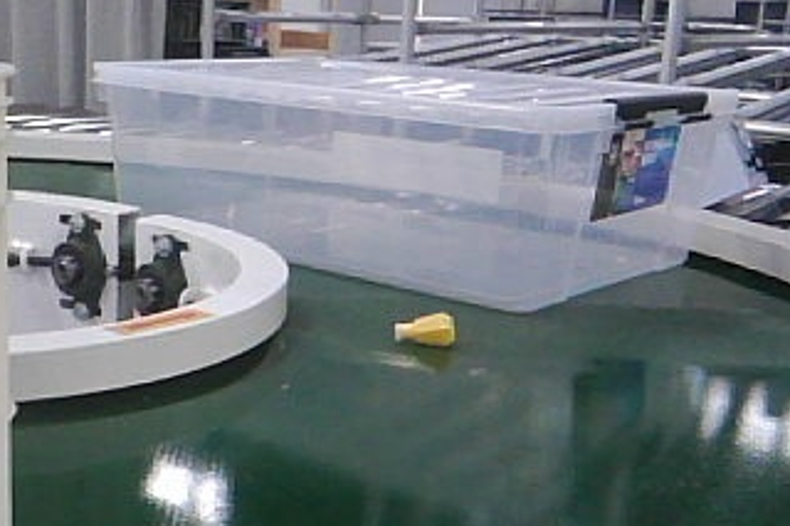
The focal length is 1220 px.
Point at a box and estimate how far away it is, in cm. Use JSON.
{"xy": [455, 183], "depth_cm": 110.3}
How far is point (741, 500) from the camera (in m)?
0.658
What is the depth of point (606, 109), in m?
1.037
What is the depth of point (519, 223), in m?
1.068
